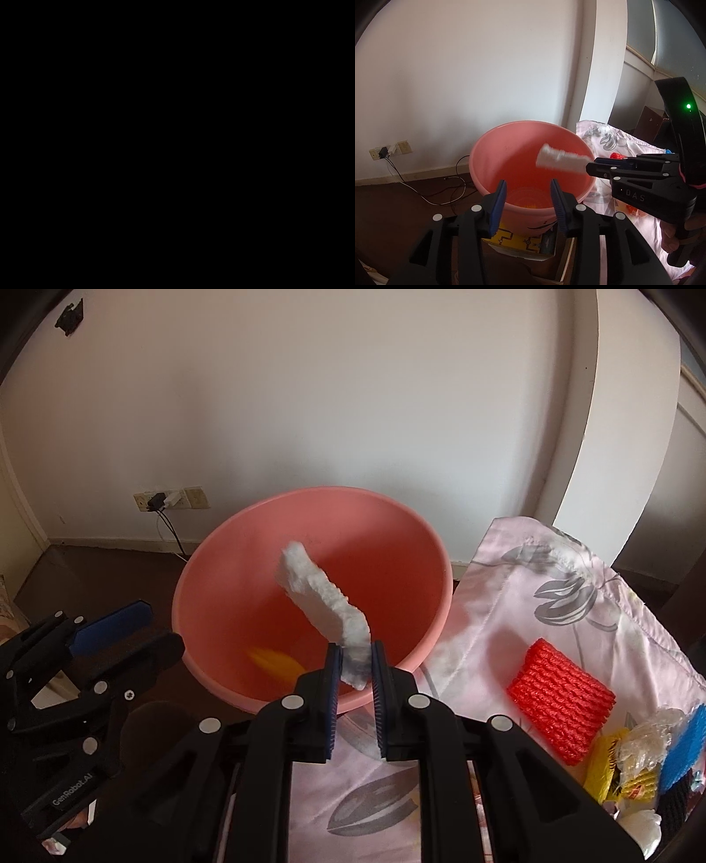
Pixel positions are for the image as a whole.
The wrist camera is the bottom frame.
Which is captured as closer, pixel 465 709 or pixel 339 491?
pixel 465 709

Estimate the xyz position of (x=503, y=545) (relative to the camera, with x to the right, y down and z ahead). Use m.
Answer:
(0.149, -0.034, 0.241)

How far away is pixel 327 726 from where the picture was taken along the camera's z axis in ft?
0.244

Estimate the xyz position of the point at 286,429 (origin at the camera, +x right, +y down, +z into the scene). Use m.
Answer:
(-0.169, -0.371, 0.585)

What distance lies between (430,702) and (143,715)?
27.2 cm

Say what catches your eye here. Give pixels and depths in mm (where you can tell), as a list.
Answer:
- red foam net [561,698]
- white foam strip [322,602]: 133 mm
- floral pink cloth [530,599]: 208 mm

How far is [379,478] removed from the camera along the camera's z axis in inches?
25.53

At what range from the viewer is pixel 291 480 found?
699mm

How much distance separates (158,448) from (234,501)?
1.171 ft

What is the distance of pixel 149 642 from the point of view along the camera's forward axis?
3.66 inches

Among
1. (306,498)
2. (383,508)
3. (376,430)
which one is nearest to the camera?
(383,508)

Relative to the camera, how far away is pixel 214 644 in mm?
208

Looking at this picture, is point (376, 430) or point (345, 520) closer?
point (345, 520)

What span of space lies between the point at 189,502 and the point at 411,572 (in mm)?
906

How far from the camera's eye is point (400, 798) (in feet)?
0.397

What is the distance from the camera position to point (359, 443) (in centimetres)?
58.7

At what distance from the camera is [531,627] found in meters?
0.190

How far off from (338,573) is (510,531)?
20.7 cm
